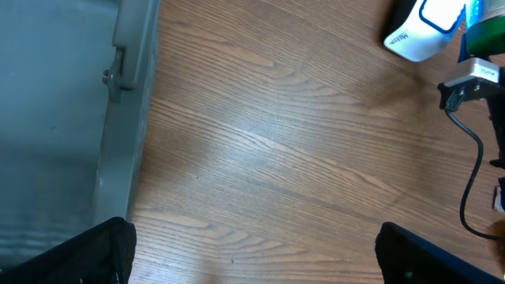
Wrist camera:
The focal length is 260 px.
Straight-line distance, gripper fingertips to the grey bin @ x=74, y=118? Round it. 15 inches.
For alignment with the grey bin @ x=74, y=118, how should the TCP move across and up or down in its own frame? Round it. 10 inches left / 2 inches down.
